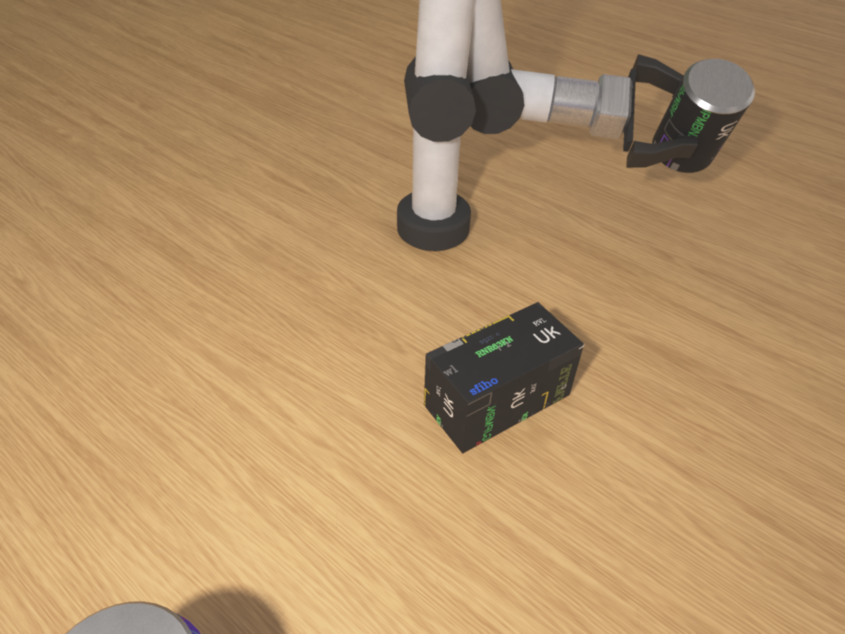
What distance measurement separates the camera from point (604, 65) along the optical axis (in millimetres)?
1170

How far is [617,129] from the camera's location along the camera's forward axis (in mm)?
728

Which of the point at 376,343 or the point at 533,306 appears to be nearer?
the point at 533,306

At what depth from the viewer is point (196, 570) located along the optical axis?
1.650 ft

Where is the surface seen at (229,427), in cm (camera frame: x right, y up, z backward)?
(-17.6, -10.0, -59.8)

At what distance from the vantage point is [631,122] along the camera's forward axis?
2.361ft

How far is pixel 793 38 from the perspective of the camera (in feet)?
4.189

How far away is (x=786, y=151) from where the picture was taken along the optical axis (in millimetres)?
970

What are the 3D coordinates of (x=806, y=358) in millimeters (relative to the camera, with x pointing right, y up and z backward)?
(395, -42, -674)

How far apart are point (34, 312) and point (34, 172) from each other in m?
0.290

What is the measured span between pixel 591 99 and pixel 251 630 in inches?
23.89

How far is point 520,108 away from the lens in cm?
72.6

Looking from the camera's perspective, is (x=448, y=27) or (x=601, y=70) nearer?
(x=448, y=27)

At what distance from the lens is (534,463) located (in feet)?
1.896

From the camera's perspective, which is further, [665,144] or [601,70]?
[601,70]

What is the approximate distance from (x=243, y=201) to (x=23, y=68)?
581 millimetres

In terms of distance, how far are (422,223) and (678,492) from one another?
1.298 ft

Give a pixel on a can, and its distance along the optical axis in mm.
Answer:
(705,110), 675 mm
